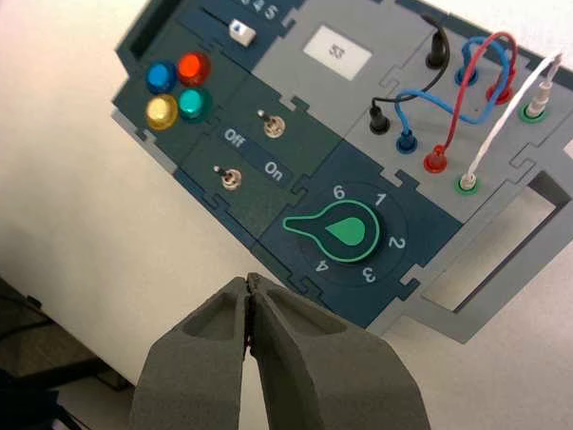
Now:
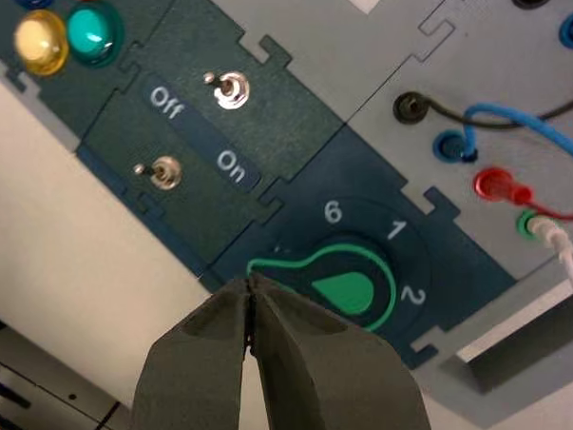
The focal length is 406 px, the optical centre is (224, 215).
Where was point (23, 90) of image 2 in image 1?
[144, 140]
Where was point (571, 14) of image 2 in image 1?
[458, 70]
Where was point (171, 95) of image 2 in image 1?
[237, 133]
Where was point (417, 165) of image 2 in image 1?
[388, 157]
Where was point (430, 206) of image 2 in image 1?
[400, 182]
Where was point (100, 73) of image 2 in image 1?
[195, 125]
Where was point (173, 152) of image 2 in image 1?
[237, 166]
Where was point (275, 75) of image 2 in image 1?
[299, 116]
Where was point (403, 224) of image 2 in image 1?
[384, 195]
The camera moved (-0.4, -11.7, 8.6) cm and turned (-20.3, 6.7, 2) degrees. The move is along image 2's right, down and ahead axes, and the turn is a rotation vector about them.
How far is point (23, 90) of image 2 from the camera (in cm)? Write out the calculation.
Match in image 1: (144, 140)
Lens distortion: small
Corrected for the turn = (144, 140) rotated by (20.3, -6.7, -2) degrees = (71, -28)
Disparity in y = -28 − 90 = -118 px
Pixels from centre = -28 − 215 = -243 px
Depth = (focal length × move down − pixels from centre × move ahead) ÷ disparity = (406 × (-11.7) − (-243) × 8.6) ÷ (-118) = (-4750.2 − (-2089.8)) ÷ (-118) = -2660.4 ÷ (-118) = 22.5 cm
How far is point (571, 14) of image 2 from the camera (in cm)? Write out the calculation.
Match in image 1: (458, 70)
Lens distortion: small
Corrected for the turn = (458, 70) rotated by (20.3, -6.7, -2) degrees = (433, -117)
Disparity in x = 433 − 571 = -138 px
Pixels from centre = 433 − 224 = 209 px
Depth = (focal length × move right − pixels from centre × move ahead) ÷ disparity = (406 × (-0.4) − 209 × 8.6) ÷ (-138) = (-162.4 − 1797.4) ÷ (-138) = -1959.8 ÷ (-138) = 14.2 cm
